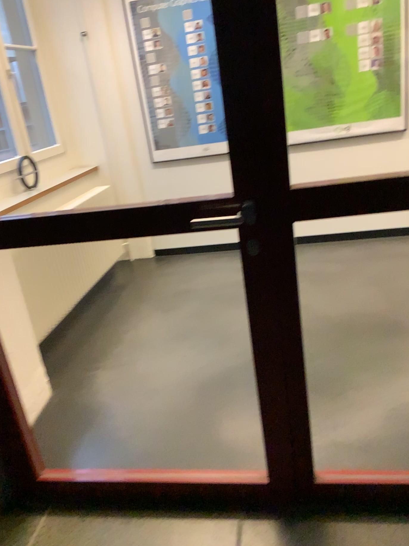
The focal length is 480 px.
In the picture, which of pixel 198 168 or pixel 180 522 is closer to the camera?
pixel 180 522

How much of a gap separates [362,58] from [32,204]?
8.50ft

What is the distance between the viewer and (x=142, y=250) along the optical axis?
4.41 metres

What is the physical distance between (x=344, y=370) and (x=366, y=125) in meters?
2.12

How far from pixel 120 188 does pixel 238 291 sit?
4.87 feet

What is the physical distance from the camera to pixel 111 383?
2.52 m

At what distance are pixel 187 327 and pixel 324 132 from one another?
189 cm

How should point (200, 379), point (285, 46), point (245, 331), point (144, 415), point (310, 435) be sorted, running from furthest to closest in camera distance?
1. point (285, 46)
2. point (245, 331)
3. point (200, 379)
4. point (144, 415)
5. point (310, 435)

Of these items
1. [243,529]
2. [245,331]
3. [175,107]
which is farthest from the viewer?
[175,107]

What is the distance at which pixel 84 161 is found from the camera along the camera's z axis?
13.2ft

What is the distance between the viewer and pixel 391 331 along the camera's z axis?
8.61 ft

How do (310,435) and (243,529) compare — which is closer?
(243,529)

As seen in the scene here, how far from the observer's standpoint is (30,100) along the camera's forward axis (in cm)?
392

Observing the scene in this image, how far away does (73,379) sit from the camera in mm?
2615

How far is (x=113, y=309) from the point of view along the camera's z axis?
3.40 metres

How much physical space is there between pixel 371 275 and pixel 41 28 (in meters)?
3.14

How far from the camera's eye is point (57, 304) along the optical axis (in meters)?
3.13

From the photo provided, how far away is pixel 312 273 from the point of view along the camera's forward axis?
138 inches

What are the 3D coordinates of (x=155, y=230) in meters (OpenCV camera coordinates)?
(-0.14, -0.12, 1.35)

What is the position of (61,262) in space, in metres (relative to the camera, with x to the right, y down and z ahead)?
(-0.95, -0.07, 3.15)

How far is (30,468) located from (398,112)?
3.36 metres

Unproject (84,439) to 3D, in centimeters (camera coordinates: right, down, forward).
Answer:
(-54, 74, 213)

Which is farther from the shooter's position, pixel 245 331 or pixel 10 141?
pixel 10 141
